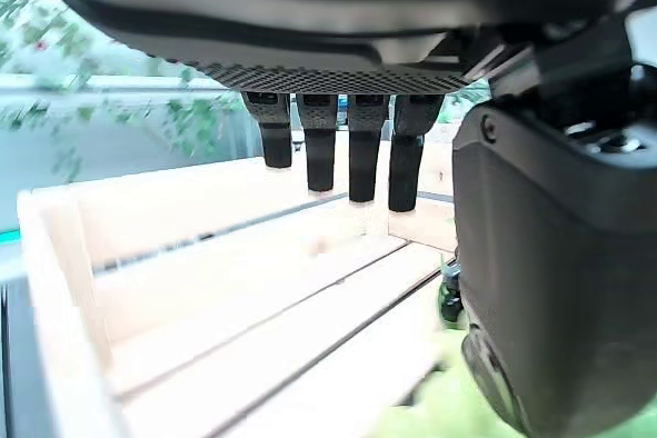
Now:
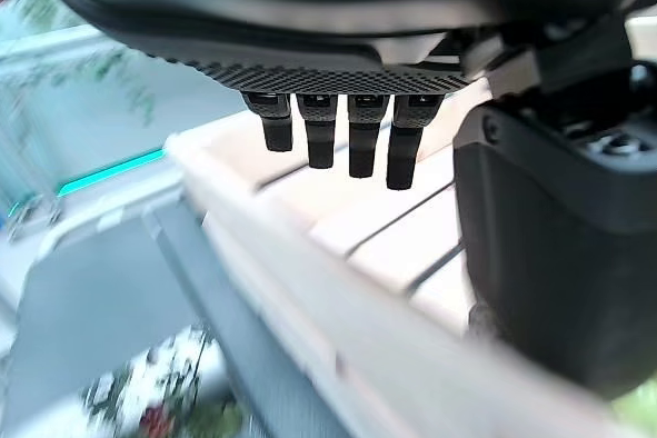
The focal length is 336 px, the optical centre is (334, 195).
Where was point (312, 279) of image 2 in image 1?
[90, 360]
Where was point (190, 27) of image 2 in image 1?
on the gripper
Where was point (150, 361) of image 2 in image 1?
out of view
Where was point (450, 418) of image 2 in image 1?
out of view
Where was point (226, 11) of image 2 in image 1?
on the gripper
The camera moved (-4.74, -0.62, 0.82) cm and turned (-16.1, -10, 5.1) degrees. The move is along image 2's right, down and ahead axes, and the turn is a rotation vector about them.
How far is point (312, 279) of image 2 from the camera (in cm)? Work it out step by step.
Same point in image 1: (90, 360)
Lens distortion: small
Corrected for the turn = (90, 360) rotated by (16.1, 10, -5.1) degrees = (196, 260)
Parallax in x = 196 - 312 = -116 px
Pixels from centre = 196 - 334 = -138 px
Depth = (focal length × move right - pixels from centre × move ahead) / parallax = (336 × (-4.74) - (-138) × 0.82) / (-116) = (-1592.64 - (-113.16)) / (-116) = -1479.48 / (-116) = 12.8 cm
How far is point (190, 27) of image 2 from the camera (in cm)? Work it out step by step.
Same point in image 1: it moves with the camera, so can't triangulate
Depth ≈ 5.2 cm
